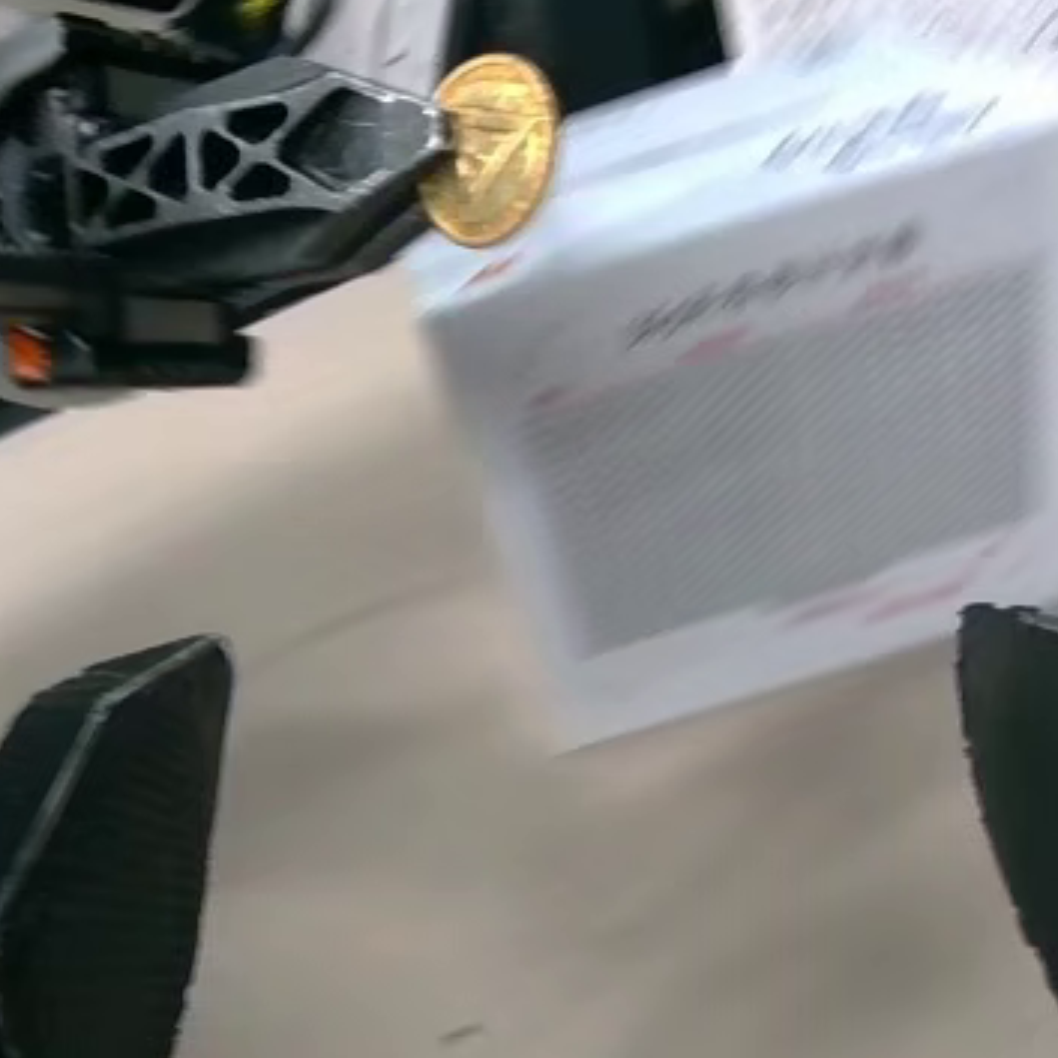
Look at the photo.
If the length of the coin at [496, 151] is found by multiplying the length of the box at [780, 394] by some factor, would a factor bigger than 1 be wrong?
yes
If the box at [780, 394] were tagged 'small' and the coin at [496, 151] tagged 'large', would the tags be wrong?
yes
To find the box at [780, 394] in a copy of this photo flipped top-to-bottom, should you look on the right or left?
right
